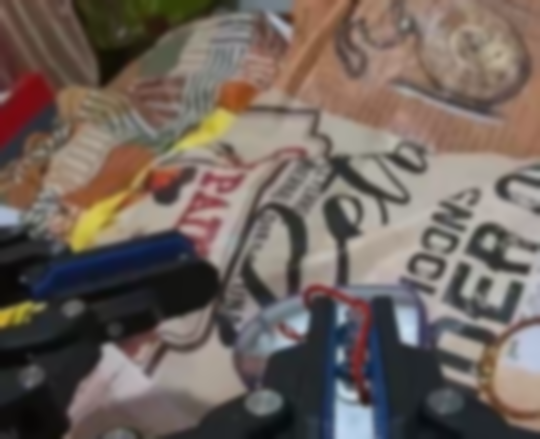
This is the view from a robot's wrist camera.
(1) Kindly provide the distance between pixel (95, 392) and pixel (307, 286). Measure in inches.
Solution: I get 6.0 inches.
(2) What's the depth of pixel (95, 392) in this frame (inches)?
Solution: Depth: 10.5 inches.
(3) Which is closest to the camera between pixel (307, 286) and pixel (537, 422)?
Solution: Pixel (537, 422) is closer to the camera.
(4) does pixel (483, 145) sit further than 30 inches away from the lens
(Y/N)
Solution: N
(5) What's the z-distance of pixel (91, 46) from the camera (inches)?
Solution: 65.4 inches from the camera.
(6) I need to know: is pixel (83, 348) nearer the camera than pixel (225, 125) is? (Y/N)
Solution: Y
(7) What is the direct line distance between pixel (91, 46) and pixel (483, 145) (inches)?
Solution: Roughly 65.8 inches.
